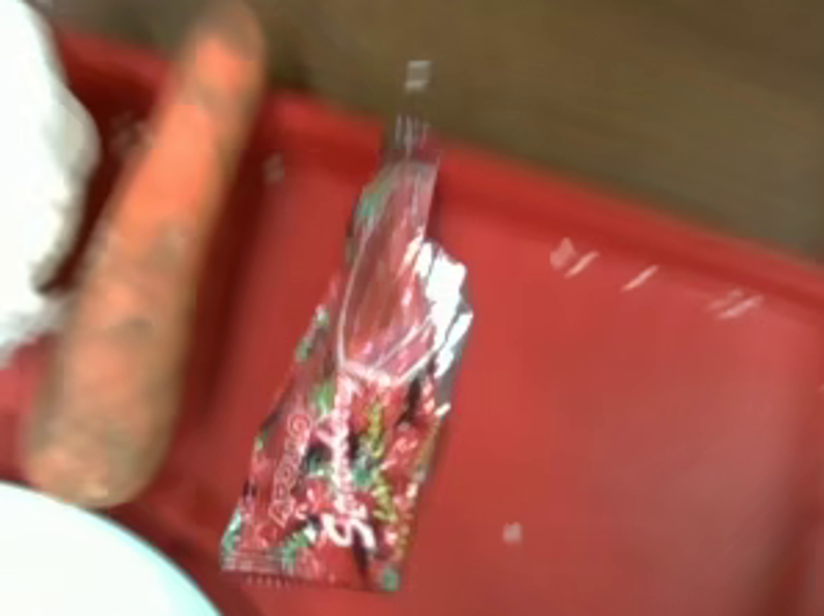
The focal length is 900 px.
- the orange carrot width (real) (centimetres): 2.5
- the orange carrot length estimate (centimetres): 12.9
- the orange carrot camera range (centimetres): 21.7
